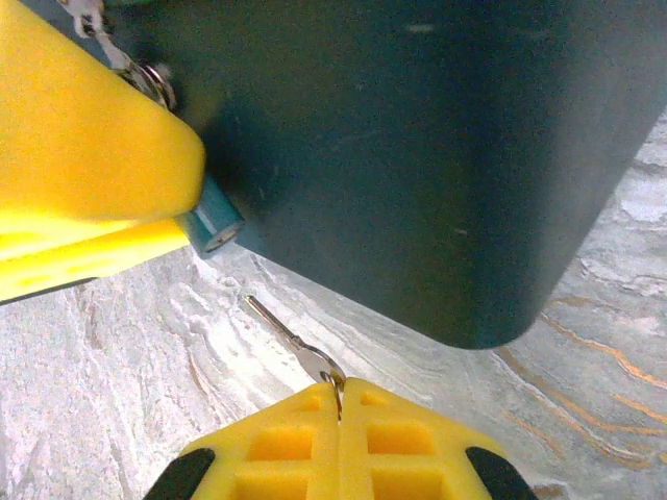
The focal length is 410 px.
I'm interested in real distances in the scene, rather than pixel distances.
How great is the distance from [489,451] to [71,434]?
0.765 feet

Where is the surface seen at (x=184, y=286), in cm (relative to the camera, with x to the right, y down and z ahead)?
(-7.9, 1.9, 21.3)

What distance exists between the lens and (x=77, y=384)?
22.9cm

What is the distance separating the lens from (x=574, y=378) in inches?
4.35

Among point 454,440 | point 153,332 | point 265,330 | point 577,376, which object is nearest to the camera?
point 454,440

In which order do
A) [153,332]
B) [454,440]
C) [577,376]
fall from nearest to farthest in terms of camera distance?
[454,440] → [577,376] → [153,332]

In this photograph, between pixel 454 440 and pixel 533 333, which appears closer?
pixel 454 440

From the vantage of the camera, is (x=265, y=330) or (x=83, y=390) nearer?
(x=265, y=330)

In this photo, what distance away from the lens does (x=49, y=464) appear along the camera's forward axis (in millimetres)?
214

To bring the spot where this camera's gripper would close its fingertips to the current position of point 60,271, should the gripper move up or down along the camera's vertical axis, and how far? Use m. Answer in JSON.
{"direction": "up", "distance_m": 0.031}

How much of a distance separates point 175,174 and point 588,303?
0.12 meters

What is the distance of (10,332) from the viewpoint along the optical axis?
0.974 ft

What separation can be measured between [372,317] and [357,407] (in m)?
0.07

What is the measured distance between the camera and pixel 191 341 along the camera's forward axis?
0.20 metres

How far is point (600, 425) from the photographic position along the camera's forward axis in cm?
10.4

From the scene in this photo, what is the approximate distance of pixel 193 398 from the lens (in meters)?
0.18

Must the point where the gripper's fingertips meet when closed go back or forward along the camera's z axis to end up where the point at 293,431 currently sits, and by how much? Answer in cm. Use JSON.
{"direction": "back", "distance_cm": 2.1}

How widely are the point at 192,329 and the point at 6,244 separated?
137 millimetres

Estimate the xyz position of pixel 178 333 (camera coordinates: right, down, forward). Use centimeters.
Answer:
(-7.7, 4.1, 20.1)

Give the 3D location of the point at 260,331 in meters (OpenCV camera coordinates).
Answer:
(-0.032, 0.035, 0.175)

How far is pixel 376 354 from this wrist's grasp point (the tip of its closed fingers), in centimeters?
5.2

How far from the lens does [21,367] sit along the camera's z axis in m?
0.27

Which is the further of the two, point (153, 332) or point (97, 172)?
point (153, 332)

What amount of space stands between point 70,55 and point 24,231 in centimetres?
2.9

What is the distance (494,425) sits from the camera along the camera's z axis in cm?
11.6

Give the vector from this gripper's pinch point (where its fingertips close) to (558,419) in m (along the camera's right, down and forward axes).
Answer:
(0.059, 0.010, 0.016)
